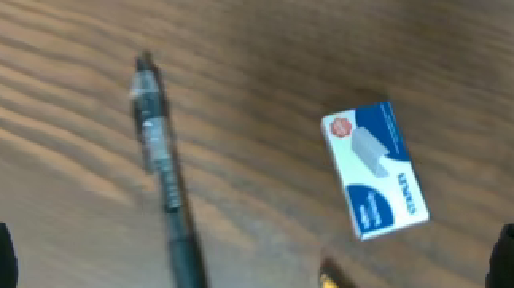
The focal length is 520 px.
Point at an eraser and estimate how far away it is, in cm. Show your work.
Location: (362, 132)
Edge pixels: (354, 108), (394, 229)
Apparent size = √((394 - 354)² + (229 - 108)²) = 127 px
Physical size ≈ 5.2 cm
Distance = focal length × physical size / apparent size = 520 × 5.2 / 127 = 21.3 cm
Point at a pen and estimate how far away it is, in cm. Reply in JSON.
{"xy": [145, 88], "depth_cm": 24.4}
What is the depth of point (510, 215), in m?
0.22
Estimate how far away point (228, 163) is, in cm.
23.9
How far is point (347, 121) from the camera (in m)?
0.22
